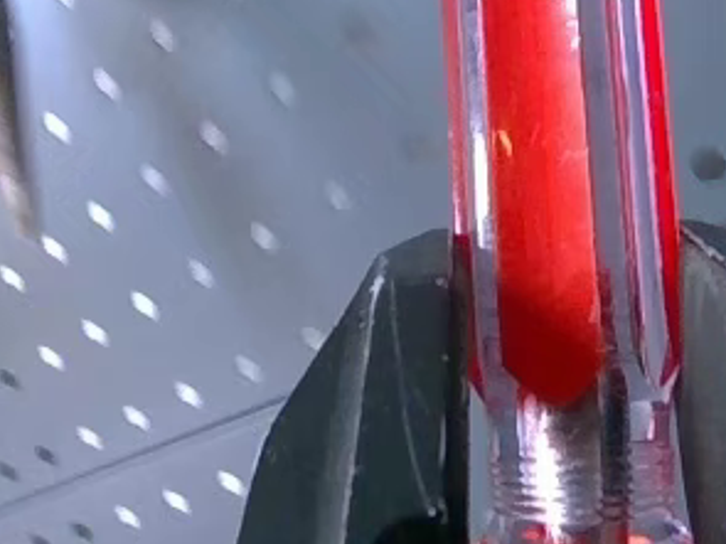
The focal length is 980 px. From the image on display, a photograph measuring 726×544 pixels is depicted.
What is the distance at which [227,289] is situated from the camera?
246mm

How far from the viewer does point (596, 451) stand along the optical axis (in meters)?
0.093

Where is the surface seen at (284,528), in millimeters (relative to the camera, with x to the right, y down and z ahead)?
(-5, 17, 68)

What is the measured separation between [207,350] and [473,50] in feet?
0.565

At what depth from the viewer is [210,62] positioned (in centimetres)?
21.9

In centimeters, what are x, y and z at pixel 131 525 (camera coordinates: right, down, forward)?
(-6.7, 7.4, 30.4)

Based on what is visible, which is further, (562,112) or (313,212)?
(313,212)

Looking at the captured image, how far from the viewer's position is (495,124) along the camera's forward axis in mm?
97

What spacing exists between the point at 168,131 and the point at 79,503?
13.4 cm

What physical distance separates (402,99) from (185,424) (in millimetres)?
121

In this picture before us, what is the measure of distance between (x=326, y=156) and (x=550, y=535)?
0.133 m

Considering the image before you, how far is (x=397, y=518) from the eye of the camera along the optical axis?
0.215 ft

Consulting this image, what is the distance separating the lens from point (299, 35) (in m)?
0.205

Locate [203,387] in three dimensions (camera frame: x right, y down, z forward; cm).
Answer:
(-4.1, 3.0, 26.5)

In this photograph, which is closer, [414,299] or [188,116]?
[414,299]

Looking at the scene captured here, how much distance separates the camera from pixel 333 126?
0.211 m

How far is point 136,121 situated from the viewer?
23.7cm

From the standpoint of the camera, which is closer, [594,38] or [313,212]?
[594,38]

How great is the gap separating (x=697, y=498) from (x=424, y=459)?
0.106ft

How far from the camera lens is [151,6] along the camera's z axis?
22.0cm

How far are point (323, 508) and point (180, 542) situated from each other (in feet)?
0.789
